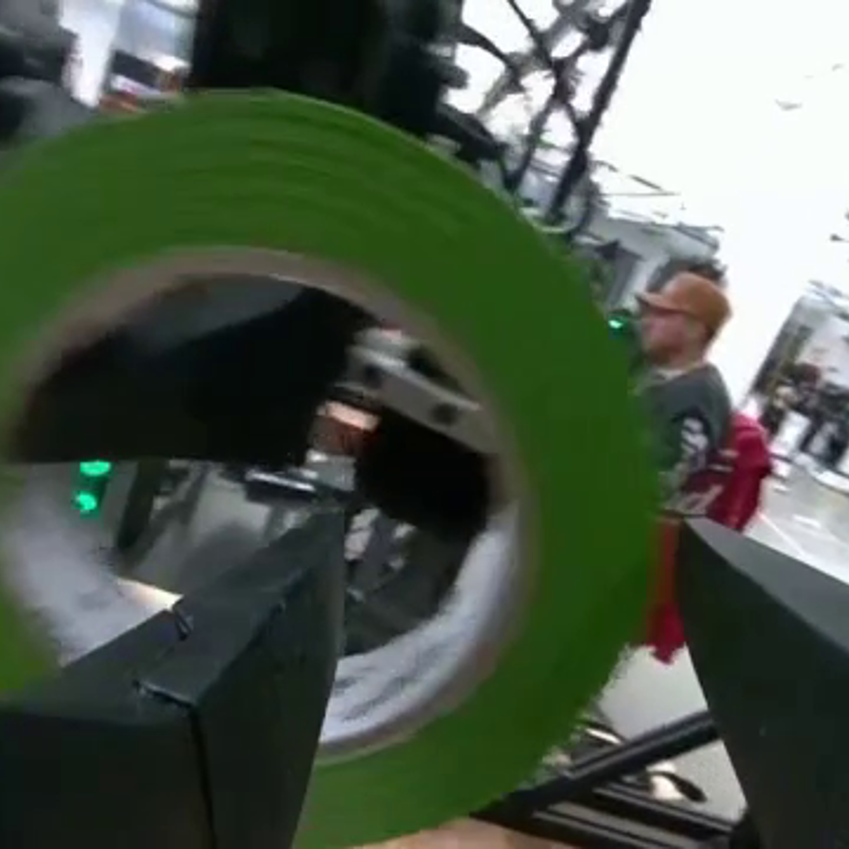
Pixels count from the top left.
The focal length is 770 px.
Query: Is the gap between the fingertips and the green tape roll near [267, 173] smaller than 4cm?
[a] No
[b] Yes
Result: a
